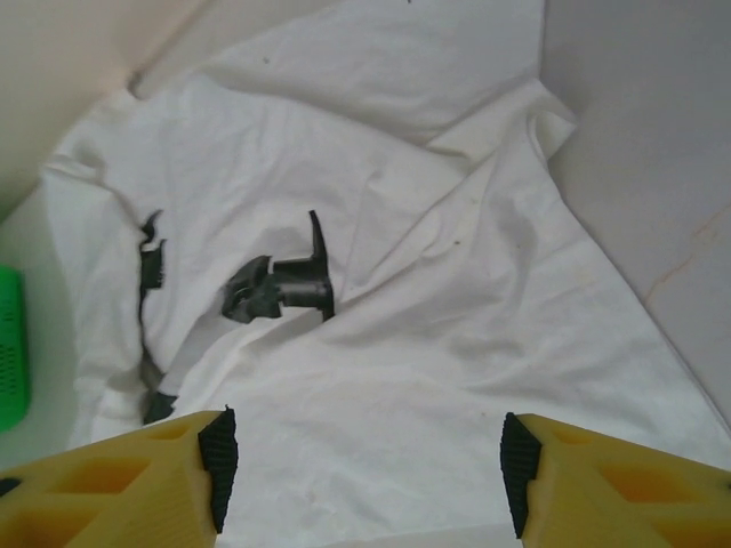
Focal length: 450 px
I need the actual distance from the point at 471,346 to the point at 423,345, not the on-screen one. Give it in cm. 3.1cm or so.
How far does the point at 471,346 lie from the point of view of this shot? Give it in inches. Approximately 10.7in.
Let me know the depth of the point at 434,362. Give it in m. 0.283m or so.
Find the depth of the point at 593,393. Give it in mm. About 238mm.
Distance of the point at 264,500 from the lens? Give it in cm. I'd estimate 33.8cm.
